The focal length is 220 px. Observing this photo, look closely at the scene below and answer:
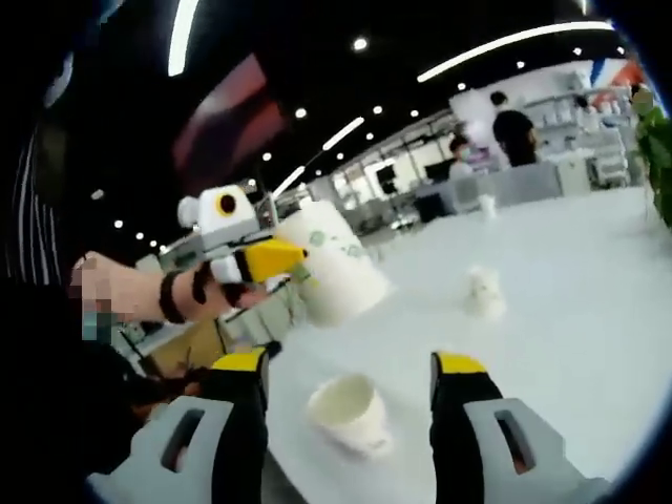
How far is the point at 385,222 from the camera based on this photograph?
557.0 centimetres

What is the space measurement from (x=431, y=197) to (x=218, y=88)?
14.165ft

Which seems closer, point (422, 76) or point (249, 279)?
point (249, 279)

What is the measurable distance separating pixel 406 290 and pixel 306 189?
5.760 metres

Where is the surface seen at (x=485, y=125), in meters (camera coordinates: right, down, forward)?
(1.819, -1.718, 2.151)

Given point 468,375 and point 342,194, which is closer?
point 468,375

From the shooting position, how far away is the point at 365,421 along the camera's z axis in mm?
162

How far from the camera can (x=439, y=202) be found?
406.1 cm

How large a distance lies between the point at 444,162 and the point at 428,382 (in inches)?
202.14

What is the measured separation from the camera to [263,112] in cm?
49.9

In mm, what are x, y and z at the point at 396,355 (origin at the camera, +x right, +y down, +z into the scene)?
(86, 177, 361)

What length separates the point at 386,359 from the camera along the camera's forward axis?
0.361 m

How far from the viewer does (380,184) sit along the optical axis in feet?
15.428

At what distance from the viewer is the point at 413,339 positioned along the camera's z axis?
380 mm

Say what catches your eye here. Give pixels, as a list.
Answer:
- open cup (349,412)

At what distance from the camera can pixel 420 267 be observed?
68.3 cm

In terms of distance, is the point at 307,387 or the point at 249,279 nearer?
the point at 249,279

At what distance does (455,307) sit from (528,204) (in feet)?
2.510
